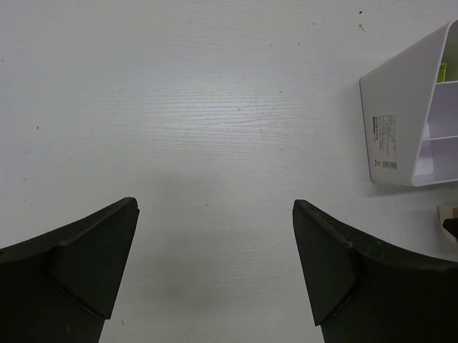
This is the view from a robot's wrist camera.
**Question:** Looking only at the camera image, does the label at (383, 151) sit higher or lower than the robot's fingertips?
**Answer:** The label at (383, 151) is higher in the camera image.

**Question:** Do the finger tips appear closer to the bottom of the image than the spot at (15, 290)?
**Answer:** No.

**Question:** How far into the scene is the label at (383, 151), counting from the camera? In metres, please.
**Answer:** Roughly 0.329 m from the viewpoint.

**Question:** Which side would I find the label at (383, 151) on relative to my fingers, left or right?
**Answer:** Right, judging by the image.

